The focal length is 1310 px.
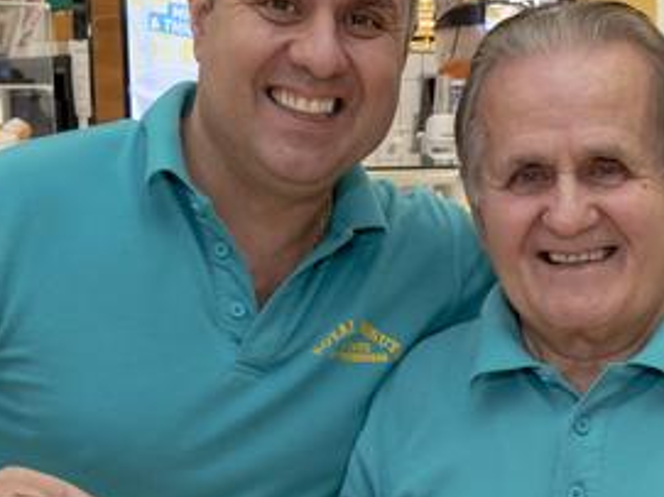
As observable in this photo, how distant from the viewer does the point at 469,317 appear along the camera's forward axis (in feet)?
5.97

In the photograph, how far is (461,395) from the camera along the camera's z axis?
156cm

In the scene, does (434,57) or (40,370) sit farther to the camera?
(434,57)

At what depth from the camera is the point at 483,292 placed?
184cm

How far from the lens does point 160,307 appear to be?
163 cm

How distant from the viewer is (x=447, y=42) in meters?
4.00

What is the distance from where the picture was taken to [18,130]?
4.20 meters

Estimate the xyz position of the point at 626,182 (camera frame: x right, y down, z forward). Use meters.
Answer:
(0.33, -0.07, 1.45)

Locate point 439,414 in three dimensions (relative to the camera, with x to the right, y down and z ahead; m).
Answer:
(0.13, 0.20, 1.56)

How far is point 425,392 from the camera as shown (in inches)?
62.9

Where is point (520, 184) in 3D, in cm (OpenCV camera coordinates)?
(22, -7, 149)

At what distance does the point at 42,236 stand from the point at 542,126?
64 centimetres

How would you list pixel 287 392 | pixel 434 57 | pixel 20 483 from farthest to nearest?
pixel 434 57 > pixel 287 392 > pixel 20 483

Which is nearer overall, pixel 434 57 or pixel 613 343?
pixel 613 343

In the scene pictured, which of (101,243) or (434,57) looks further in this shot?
(434,57)

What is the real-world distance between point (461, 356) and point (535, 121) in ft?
1.05

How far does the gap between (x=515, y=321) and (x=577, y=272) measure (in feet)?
0.49

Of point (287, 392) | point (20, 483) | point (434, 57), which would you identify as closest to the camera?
point (20, 483)

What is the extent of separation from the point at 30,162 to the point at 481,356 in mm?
642

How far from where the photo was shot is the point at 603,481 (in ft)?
4.67

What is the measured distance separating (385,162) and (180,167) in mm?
2094

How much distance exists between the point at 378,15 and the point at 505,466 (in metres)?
0.57

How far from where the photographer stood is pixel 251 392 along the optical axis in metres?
1.62
